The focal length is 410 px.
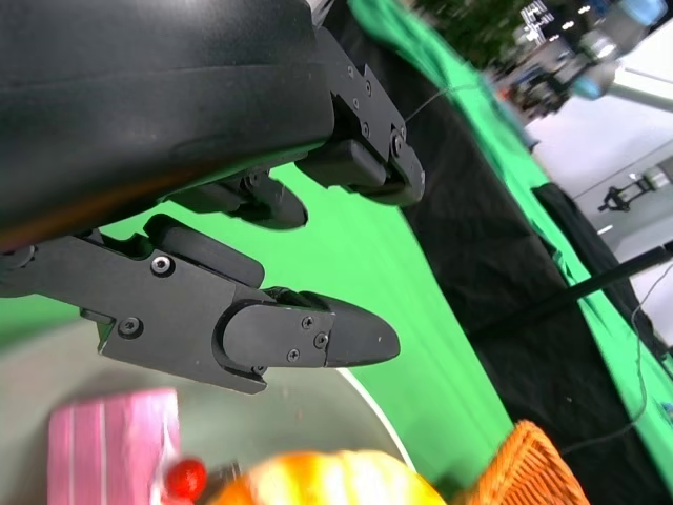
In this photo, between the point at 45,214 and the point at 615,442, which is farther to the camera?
the point at 615,442

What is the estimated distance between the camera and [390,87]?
86.8 centimetres

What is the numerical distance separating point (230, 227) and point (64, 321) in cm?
13.9

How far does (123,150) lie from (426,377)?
39.9 centimetres

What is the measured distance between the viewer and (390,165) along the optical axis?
159 millimetres

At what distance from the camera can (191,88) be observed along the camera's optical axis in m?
0.072

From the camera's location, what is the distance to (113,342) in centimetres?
9.0

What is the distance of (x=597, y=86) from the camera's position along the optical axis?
1.260m

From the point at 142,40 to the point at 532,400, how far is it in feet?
2.891

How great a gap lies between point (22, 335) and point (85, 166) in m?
0.188

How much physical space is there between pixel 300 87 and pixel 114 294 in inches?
2.42

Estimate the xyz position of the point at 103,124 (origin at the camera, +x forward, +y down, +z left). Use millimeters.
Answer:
(62, -19, 36)

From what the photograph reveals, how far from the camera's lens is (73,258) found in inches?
3.28

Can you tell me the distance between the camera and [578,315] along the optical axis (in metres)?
0.731

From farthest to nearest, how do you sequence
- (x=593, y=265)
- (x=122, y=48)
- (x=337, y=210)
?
(x=593, y=265) → (x=337, y=210) → (x=122, y=48)

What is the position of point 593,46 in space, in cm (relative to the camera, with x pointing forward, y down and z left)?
(90.0, -45.8, -55.4)

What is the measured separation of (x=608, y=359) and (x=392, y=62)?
2.314 feet

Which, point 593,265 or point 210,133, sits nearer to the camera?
point 210,133

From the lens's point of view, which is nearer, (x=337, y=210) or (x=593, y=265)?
(x=337, y=210)

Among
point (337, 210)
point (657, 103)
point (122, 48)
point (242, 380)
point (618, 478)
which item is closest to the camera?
point (122, 48)

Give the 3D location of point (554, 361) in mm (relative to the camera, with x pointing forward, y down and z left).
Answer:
(761, 200, -393)

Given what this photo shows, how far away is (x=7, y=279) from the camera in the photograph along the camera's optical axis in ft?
0.249

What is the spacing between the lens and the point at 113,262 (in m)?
0.088
